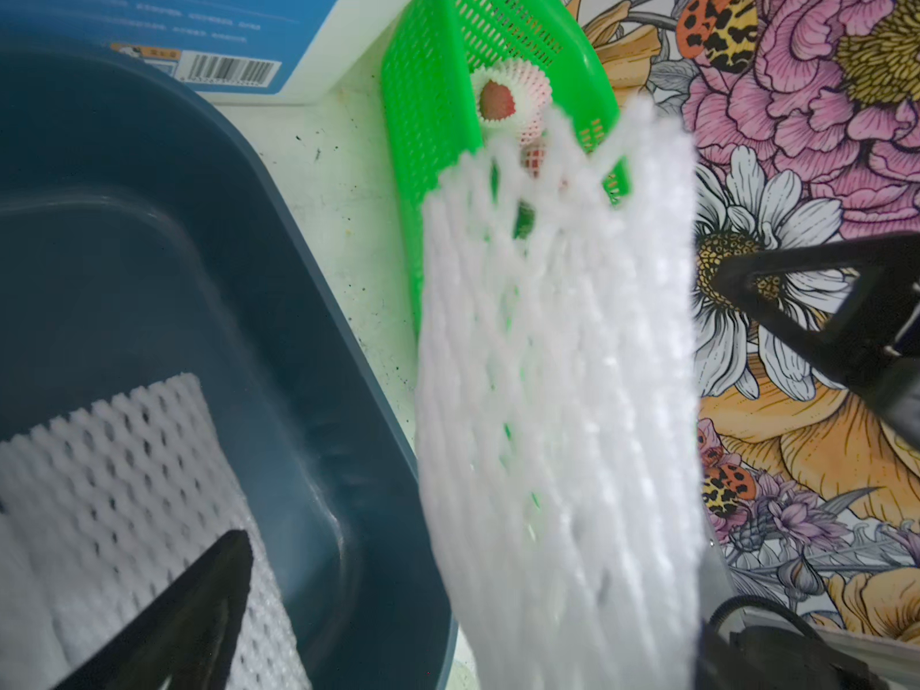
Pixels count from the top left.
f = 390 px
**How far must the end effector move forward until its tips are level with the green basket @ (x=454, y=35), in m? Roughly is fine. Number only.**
0.18

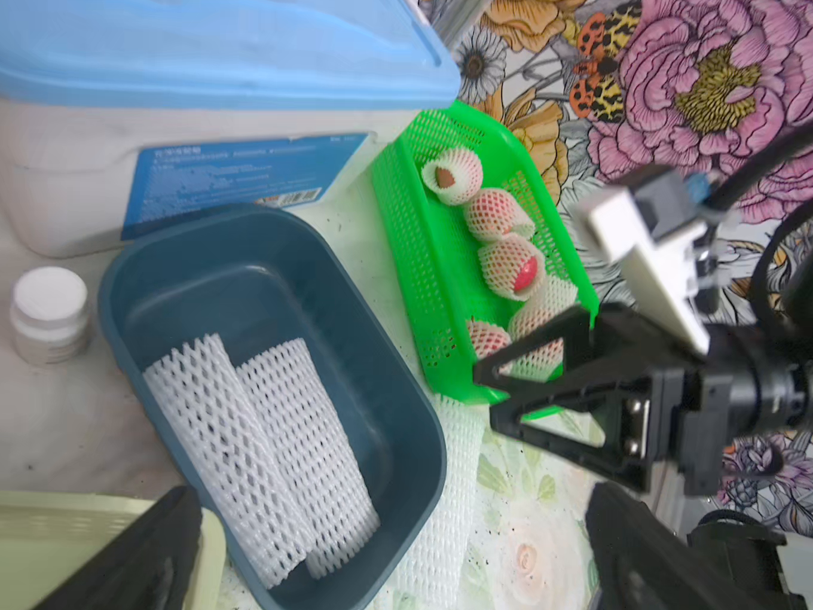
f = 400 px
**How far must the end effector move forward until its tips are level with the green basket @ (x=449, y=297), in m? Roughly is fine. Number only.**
0.25

